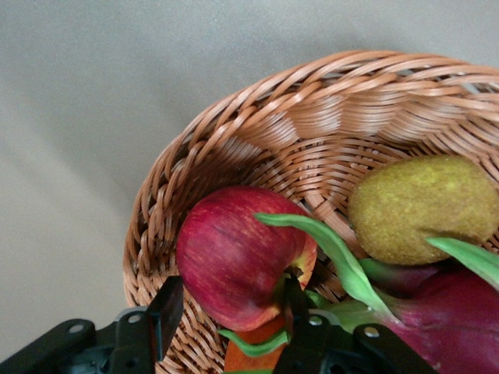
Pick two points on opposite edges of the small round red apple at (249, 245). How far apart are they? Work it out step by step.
Actual span: about 6.4 cm
Endpoints: (196, 302), (291, 202)
Span in pixels = sqrt((291 - 196)^2 + (302 - 202)^2) = 138 px
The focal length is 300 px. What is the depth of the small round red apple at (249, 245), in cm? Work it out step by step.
Distance = focal length * actual span / span in pixels = 300 * 6.4 / 138 = 13.9 cm
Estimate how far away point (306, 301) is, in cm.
13.4
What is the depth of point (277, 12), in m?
0.174
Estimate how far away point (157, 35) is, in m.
0.185
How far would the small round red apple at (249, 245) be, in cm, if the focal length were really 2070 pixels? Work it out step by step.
Distance = focal length * actual span / span in pixels = 2070 * 6.4 / 138 = 96.0 cm
